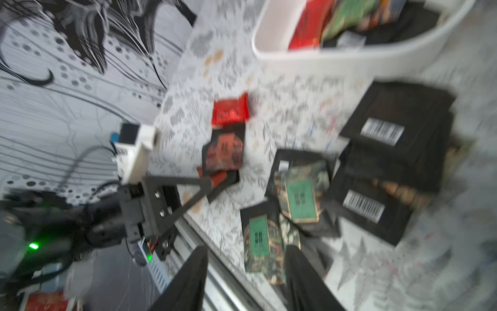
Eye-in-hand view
Before grasping the red tea bag at (230, 111), what lateral and vertical alignment move is needed (centimeters)?
Answer: Left by 3.3 centimeters and up by 0.7 centimeters
Which one is the hand closer to, the dark sachet at (223, 151) or the black barcode sachet at (370, 209)?
Answer: The black barcode sachet
How far ahead of your fingertips is the red tea bag at (230, 111), counting only the way the gripper faces (centimeters)?
Answer: 27.8 centimeters
